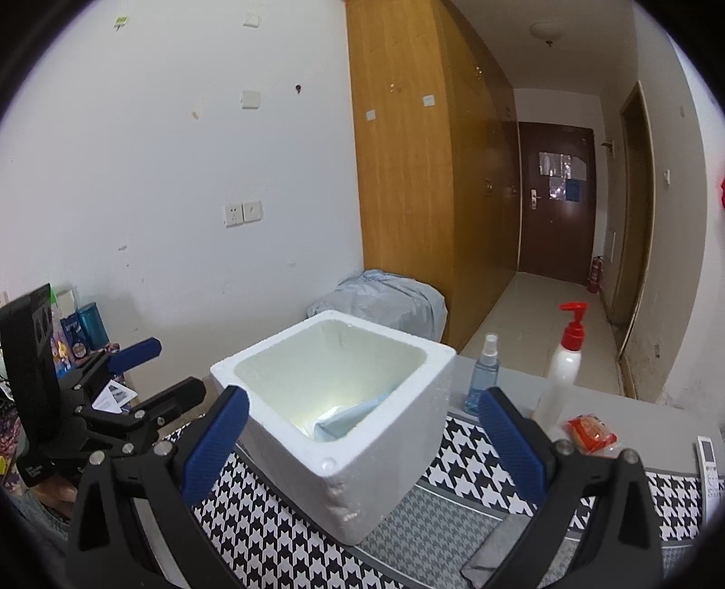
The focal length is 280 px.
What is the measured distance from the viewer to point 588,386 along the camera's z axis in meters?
1.256

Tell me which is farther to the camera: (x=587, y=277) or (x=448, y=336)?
(x=587, y=277)

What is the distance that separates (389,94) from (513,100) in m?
2.565

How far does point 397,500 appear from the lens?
0.243 meters

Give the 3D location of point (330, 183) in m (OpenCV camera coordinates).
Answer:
(-0.173, -0.664, 1.368)

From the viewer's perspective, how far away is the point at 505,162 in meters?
2.106

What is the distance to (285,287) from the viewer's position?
4.278ft

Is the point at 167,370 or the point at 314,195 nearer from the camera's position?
the point at 167,370

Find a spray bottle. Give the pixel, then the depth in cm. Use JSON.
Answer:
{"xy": [484, 372], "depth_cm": 34.0}

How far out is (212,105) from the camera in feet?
2.516

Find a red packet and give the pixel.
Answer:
[589,434]

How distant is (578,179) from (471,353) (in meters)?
2.745

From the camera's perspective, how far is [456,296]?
147.5 centimetres

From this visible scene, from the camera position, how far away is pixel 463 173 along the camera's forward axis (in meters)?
1.281

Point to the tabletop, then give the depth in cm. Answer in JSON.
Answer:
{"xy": [458, 512], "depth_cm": 23.1}

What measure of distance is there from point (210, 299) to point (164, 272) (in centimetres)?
23.6

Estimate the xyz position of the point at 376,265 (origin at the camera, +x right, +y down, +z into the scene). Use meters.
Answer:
(0.084, -0.263, 1.679)

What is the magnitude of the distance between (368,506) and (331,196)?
143.8 centimetres

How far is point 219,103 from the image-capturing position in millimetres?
785

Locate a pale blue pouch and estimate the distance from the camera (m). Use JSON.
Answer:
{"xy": [347, 419], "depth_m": 0.287}

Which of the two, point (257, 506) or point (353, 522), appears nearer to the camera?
point (353, 522)
